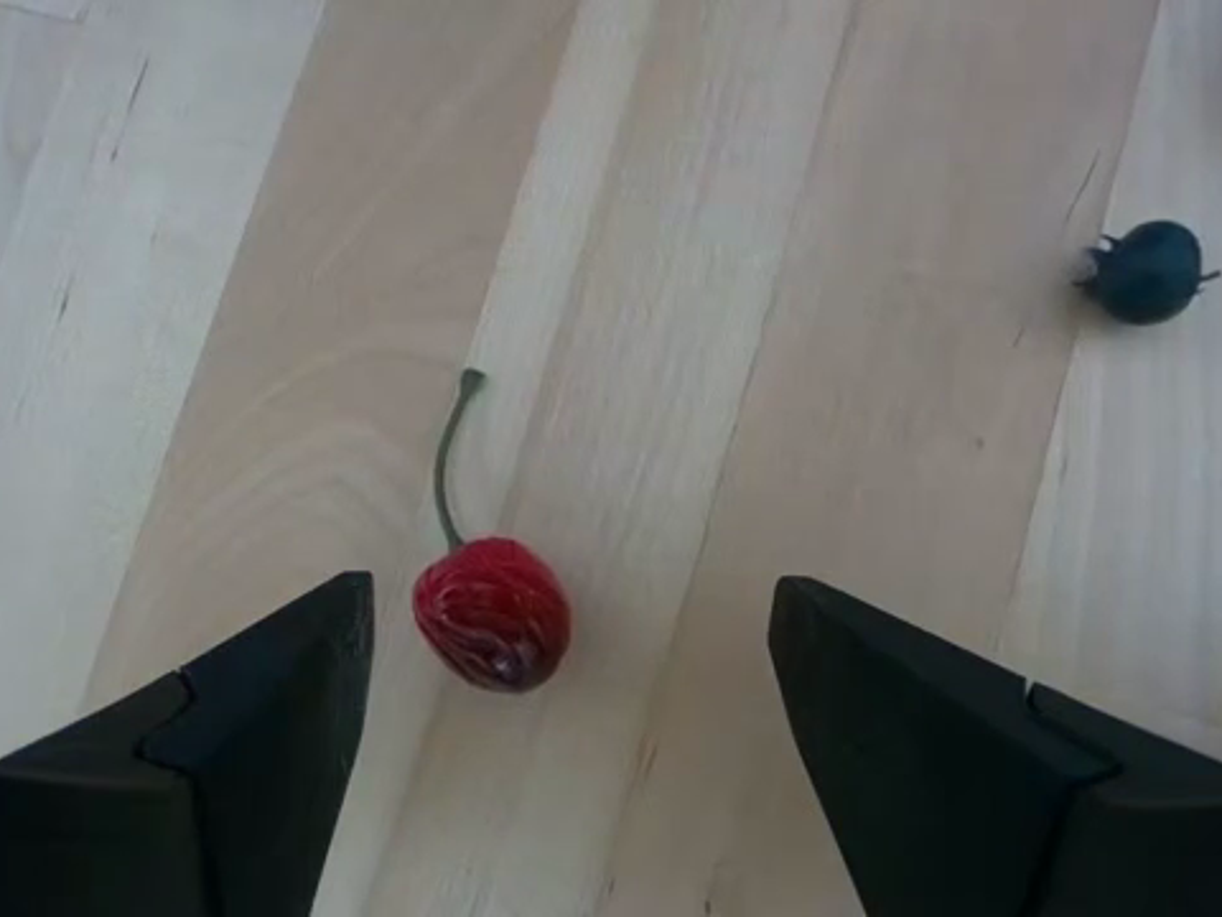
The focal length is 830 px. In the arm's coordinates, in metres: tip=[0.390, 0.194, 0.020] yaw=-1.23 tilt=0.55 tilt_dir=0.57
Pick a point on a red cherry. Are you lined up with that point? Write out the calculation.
Red cherry: pixel (495, 615)
Spot straight below the gripper: (587, 611)
Offset right in the image ≈ -0.012 m
Offset up in the image ≈ 0.000 m
Image right, in the arm's axes = (cos(yaw), sin(yaw)) = (cos(-1.23), sin(-1.23)) = (0.334, -0.942)
Image up, in the arm's axes = (-sin(yaw), cos(yaw)) = (0.942, 0.334)
Move = offset right × image right + offset up × image up = -0.012 × (0.334, -0.942) + 0.000 × (0.942, 0.334) = (-0.004, 0.011) m
New position = tip + move = (0.390, 0.194) + (-0.004, 0.011) = (0.386, 0.205) m
Distance to move = √((-0.004)² + 0.011²) = 0.012 m
Lined up (within 0.02 m)? 0.012 < 0.02, so yes
